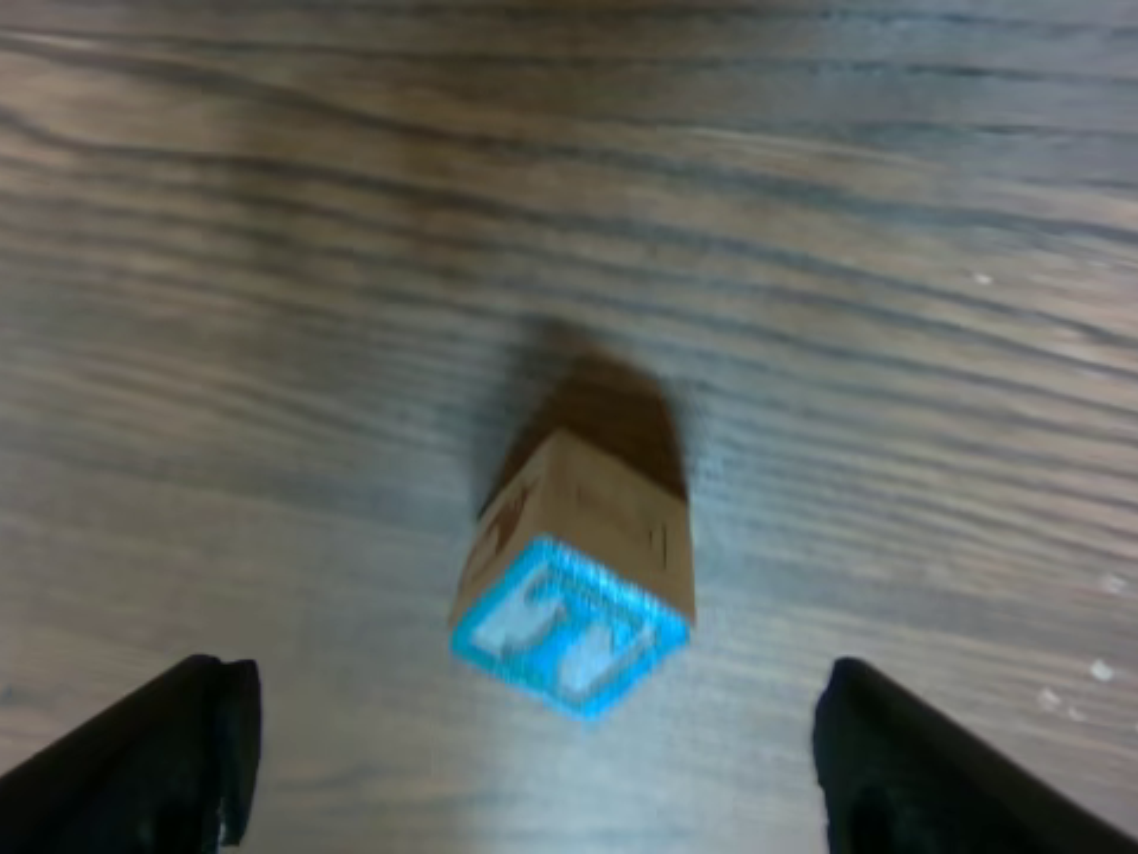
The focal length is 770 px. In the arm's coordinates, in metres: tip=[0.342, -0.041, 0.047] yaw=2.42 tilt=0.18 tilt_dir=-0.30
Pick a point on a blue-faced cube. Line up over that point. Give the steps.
Blue-faced cube: pixel (577, 589)
Going straight down, the gripper lands at: (526, 581)
Error right in the picture ≈ 0.008 m
Error up in the picture ≈ -0.001 m
Picture right, in the arm's axes = (cos(yaw), sin(yaw)) = (cos(2.42), sin(2.42)) = (-0.751, 0.661)
Picture up, in the arm's axes = (-sin(yaw), cos(yaw)) = (-0.661, -0.751)
Move = error right × picture right + error up × picture up = 0.008 × (-0.751, 0.661) + (-0.001) × (-0.661, -0.751) = (-0.005, 0.006) m
Goal = tip + move = (0.342, -0.041) + (-0.005, 0.006) = (0.337, -0.035) m
Distance to move = √((-0.005)² + 0.006²) = 0.008 m
Lined up before moving (within 0.02 m)? 0.008 < 0.02, so yes
